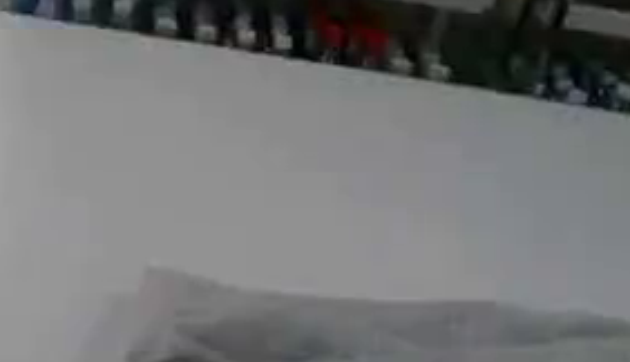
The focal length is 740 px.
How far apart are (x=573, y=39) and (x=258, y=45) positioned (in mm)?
658

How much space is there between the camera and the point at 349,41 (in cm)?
143.1

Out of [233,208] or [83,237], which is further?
[233,208]

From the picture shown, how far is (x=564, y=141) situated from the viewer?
22.05 inches

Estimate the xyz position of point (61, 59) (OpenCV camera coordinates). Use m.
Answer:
(-0.172, -0.083, 0.490)

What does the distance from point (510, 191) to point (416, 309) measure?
0.585ft

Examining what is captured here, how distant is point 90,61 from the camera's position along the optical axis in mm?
498

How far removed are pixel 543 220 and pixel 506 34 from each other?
96.0 cm

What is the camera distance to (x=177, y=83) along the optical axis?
49.5 cm

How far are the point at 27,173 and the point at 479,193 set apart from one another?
0.840 ft

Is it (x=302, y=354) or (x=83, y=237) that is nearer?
(x=302, y=354)

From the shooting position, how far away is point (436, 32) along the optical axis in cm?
158.1

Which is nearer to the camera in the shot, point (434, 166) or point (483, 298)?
point (483, 298)

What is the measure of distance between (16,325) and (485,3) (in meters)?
1.232

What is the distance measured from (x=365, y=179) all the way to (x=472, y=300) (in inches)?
4.34

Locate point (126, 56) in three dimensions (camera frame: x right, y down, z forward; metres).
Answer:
(-0.134, -0.088, 0.520)

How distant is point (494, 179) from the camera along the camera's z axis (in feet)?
1.558

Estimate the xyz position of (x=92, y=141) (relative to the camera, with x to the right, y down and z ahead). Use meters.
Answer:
(-0.122, -0.022, 0.394)

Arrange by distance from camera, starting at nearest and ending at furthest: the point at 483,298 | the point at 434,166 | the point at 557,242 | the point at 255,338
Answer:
the point at 255,338 → the point at 483,298 → the point at 557,242 → the point at 434,166

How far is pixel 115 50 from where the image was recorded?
20.66 inches

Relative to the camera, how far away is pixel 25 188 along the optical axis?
0.336 meters

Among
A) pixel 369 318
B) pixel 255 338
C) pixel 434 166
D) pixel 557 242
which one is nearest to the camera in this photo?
pixel 255 338

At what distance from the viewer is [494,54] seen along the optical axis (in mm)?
1371
